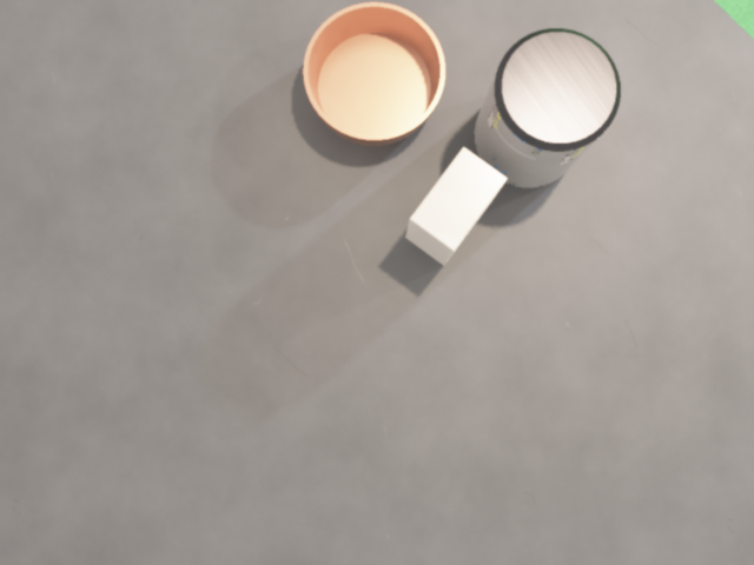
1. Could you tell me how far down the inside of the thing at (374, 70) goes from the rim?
1.3 inches
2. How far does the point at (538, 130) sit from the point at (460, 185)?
2.4 inches
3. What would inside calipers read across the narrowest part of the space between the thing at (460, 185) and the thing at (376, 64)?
1.4 inches
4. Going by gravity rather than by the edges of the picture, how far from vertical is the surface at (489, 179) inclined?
90 deg
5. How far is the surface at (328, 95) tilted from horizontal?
0 deg
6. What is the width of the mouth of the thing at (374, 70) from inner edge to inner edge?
3.5 inches
